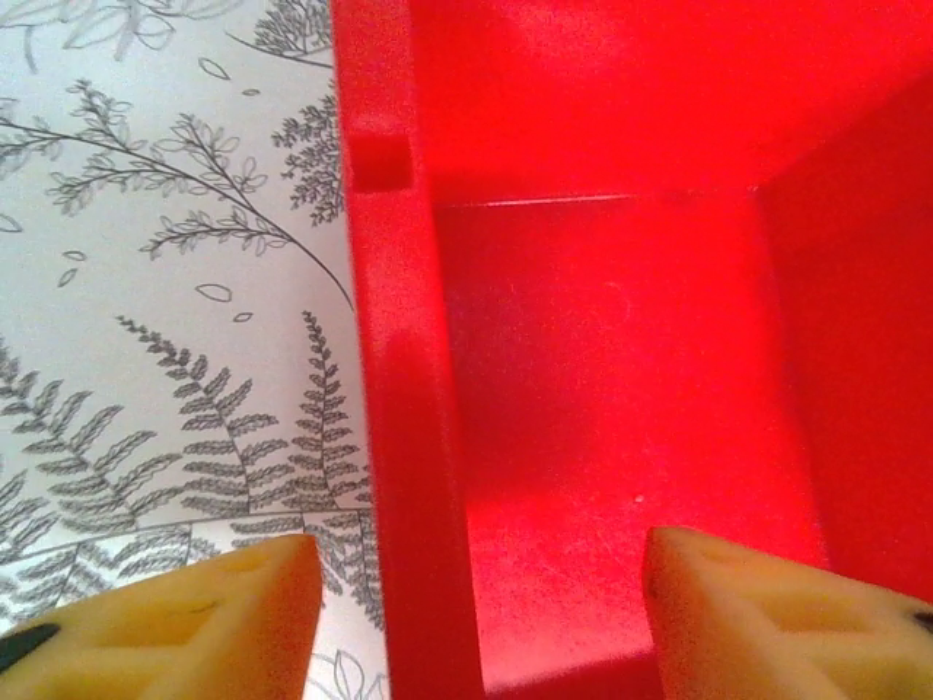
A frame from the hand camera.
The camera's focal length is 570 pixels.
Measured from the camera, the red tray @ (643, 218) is 15.0 cm away.
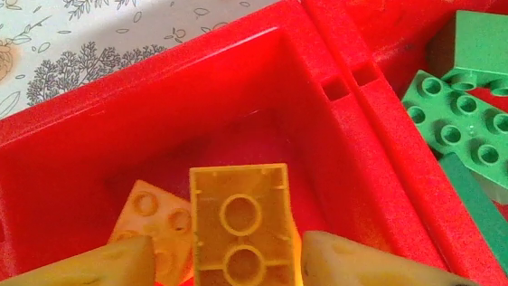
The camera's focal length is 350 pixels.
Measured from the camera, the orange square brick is 13.7 cm away.
